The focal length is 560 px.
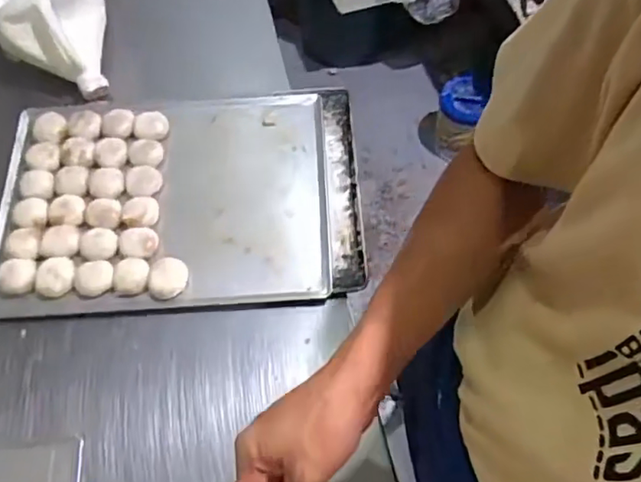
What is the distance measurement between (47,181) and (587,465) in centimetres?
78.1

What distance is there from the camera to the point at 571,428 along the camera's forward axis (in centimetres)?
34.4

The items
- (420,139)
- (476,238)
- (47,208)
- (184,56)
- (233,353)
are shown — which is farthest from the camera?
(420,139)

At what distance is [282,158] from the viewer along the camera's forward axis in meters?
0.832

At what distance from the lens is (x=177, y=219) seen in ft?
2.582

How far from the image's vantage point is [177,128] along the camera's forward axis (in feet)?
2.784

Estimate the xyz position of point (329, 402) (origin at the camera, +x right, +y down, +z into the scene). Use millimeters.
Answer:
(6, 116, 400)

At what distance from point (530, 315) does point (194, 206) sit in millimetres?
511

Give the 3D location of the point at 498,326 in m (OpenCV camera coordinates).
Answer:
(0.144, 0.069, 0.451)

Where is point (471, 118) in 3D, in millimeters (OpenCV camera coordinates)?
(466, -378, 1710)

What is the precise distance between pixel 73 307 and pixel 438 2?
4.641ft

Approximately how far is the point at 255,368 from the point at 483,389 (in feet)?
1.214

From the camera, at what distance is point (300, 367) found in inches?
27.53

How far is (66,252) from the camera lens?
2.542ft

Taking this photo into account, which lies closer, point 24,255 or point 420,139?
point 24,255

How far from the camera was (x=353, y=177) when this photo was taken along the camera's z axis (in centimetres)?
81.7

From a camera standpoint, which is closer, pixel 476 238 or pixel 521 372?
pixel 521 372

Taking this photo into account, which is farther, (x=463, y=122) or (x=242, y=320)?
(x=463, y=122)

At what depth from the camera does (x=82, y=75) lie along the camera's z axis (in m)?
0.906

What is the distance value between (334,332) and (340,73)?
1.565 metres

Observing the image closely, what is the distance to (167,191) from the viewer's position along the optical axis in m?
0.810

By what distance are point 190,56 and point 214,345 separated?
2.510 ft

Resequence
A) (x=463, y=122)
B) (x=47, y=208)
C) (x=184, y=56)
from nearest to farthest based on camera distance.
(x=47, y=208) < (x=184, y=56) < (x=463, y=122)
